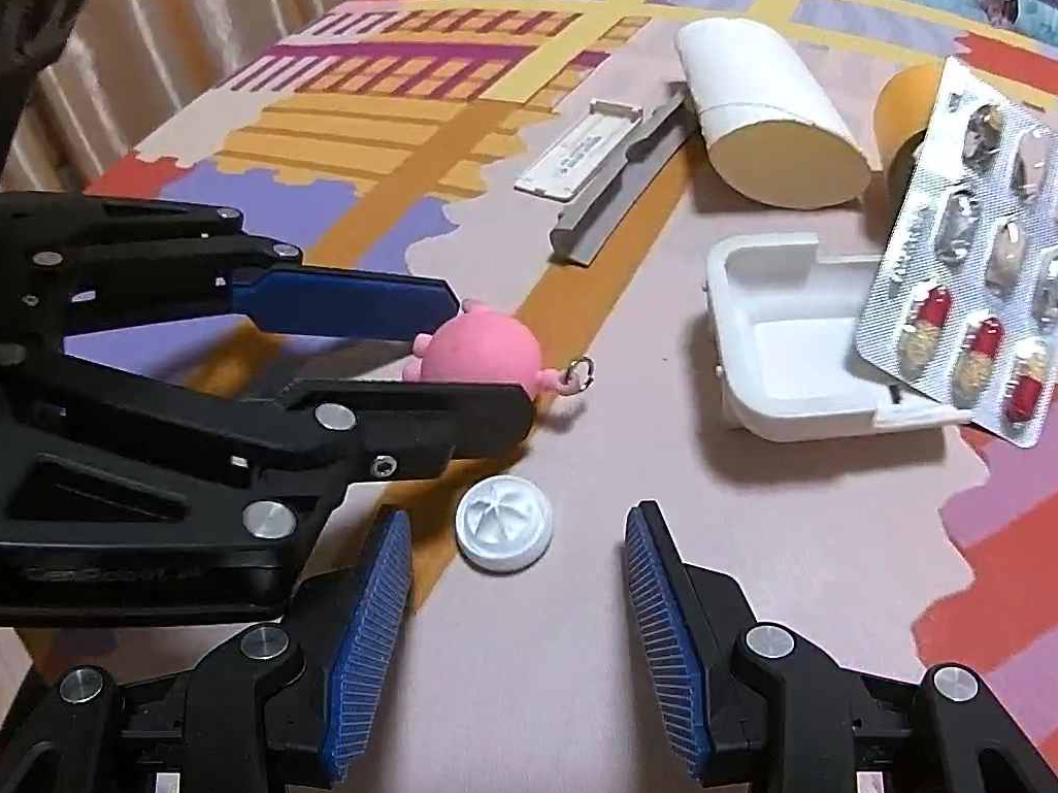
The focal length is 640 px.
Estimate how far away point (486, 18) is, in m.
0.343
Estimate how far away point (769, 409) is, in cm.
12.0
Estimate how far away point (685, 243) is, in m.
0.186
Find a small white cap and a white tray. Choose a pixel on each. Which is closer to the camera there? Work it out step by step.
Small white cap: at (505, 525), depth: about 13.2 cm
White tray: at (789, 350), depth: about 15.2 cm
Comparison: 13.2 < 15.2
Answer: small white cap
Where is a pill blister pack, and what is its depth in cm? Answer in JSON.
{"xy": [980, 252], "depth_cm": 13.0}
